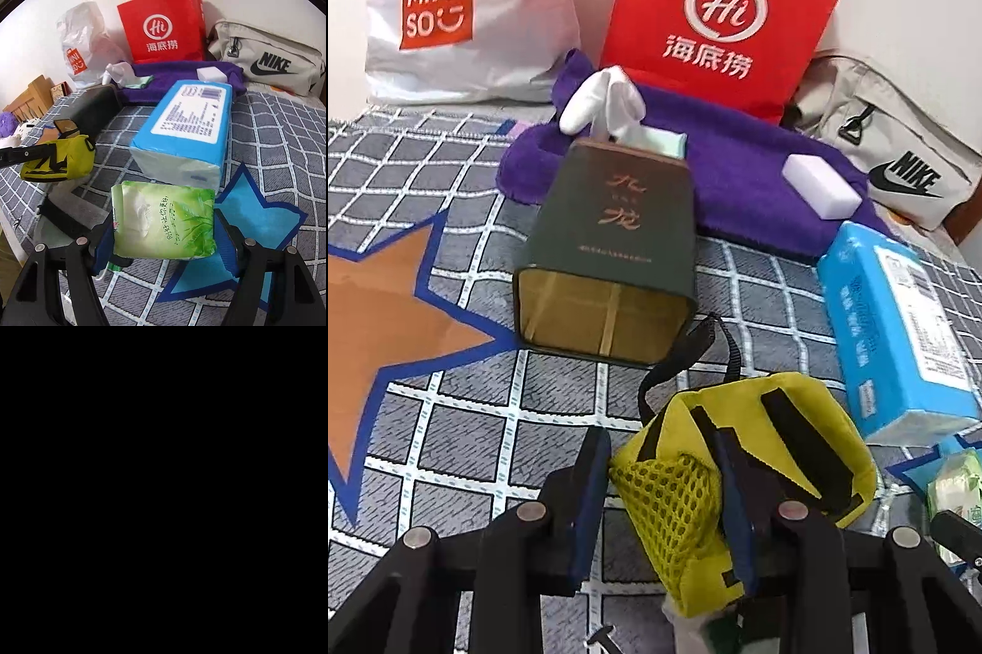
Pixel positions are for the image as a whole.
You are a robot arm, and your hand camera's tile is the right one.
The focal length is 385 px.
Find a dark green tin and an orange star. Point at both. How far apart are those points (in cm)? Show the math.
Dark green tin: pixel (604, 258), depth ≈ 15.7 cm
Orange star: pixel (347, 320), depth ≈ 16.3 cm
Difference in the image plane ≈ 15.4 cm
Depth difference = 16.3 − 15.7 = 0.6 cm
Straight-line distance = √(difference in the image plane² + depth difference²) = √(15.4² + 0.6²) = 15.4 cm
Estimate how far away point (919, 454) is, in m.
0.227
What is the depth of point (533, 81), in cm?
30.9
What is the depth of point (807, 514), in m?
0.072
